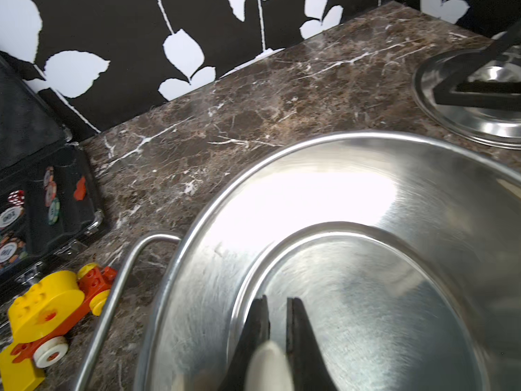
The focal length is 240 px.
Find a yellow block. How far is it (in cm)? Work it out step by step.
Location: (40, 310)
Edge pixels: (30, 289), (58, 325)
Apparent size = √((58 − 30)² + (325 − 289)²) = 46 px
Actual size ≈ 4.8 cm
Distance = focal length × actual size ÷ apparent size = 240 × 4.8 ÷ 46 = 25.0 cm
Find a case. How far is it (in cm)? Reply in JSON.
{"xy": [9, 138], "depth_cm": 39.4}
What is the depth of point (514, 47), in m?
0.17
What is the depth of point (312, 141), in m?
0.19
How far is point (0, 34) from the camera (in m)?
0.36
